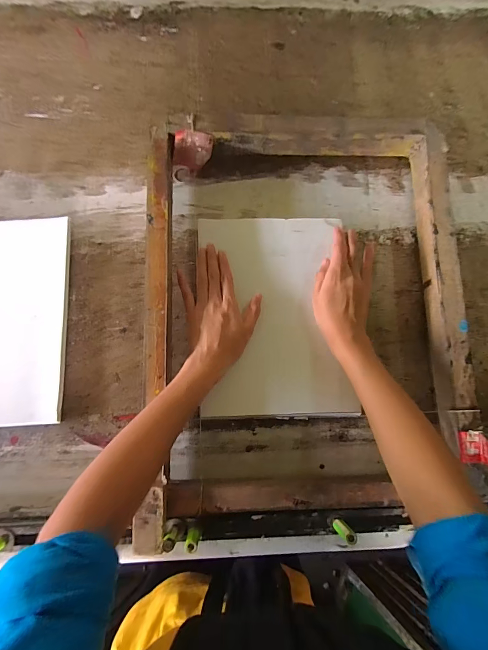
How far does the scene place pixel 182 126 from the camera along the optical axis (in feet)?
1.521

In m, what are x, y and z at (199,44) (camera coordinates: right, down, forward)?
(-0.069, -0.435, 0.558)

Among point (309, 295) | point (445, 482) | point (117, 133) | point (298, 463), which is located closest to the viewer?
point (445, 482)

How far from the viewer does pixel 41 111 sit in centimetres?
52.1

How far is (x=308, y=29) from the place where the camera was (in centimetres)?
56.9

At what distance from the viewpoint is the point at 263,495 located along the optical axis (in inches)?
13.82

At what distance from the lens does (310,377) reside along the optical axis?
41.6cm

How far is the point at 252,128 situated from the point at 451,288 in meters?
0.339

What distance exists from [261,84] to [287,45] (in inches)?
3.33

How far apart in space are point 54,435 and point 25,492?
0.247ft

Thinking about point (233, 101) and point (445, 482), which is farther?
point (233, 101)

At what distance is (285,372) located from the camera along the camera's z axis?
0.421 m

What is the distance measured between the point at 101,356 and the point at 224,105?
419mm

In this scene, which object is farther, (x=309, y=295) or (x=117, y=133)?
(x=117, y=133)

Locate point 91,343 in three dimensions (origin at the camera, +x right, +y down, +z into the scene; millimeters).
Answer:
(-202, 28, 434)

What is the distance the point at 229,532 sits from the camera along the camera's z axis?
359mm

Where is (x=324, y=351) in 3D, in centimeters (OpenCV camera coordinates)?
(10.7, 3.9, 42.8)

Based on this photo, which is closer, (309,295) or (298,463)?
(298,463)

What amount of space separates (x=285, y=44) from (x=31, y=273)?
1.709ft

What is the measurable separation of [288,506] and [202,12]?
748 millimetres

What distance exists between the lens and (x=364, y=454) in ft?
1.366

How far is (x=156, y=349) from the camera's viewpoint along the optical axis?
389mm

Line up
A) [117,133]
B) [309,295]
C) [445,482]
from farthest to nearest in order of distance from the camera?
[117,133] → [309,295] → [445,482]
